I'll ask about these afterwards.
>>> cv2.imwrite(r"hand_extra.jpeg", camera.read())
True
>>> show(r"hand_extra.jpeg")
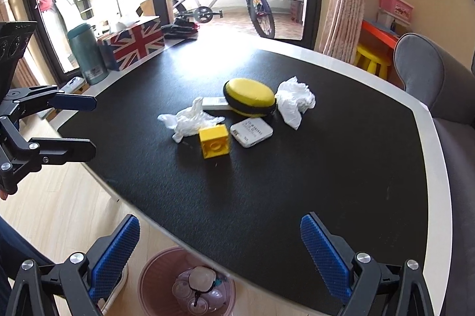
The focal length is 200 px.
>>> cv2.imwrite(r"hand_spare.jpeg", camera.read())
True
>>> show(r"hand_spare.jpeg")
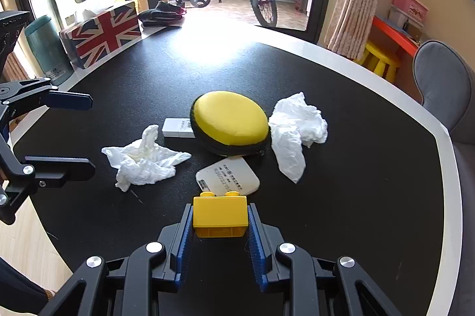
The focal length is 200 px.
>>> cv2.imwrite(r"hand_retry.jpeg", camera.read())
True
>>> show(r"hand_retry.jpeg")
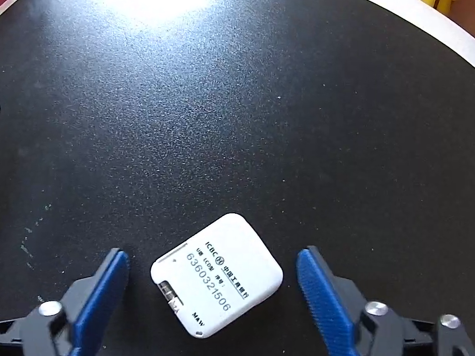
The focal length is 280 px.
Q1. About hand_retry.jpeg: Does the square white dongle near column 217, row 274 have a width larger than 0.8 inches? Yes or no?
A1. Yes

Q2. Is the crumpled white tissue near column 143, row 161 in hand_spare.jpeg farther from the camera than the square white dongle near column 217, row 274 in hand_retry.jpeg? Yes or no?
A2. Yes

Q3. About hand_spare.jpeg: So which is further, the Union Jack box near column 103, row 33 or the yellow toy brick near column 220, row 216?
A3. The Union Jack box

